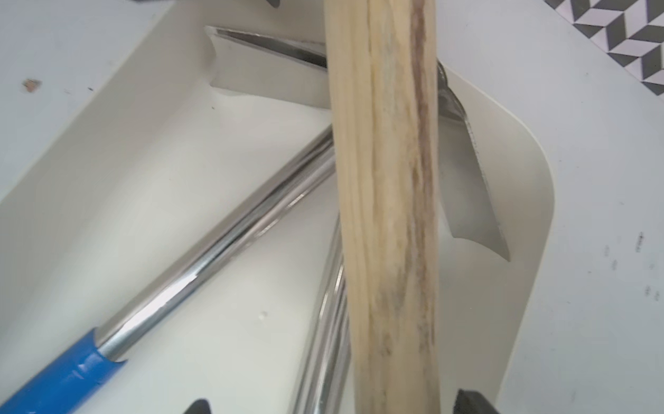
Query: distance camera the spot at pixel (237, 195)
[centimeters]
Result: 25.8 cm.
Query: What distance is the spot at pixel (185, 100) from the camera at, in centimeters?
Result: 25.5 cm.
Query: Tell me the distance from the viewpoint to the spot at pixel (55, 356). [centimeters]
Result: 20.1 cm.
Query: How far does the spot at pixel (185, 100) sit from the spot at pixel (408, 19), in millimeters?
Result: 217 mm.
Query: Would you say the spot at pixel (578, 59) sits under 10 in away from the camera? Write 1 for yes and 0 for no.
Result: 0
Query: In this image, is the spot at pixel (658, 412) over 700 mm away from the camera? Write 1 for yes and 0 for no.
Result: 0
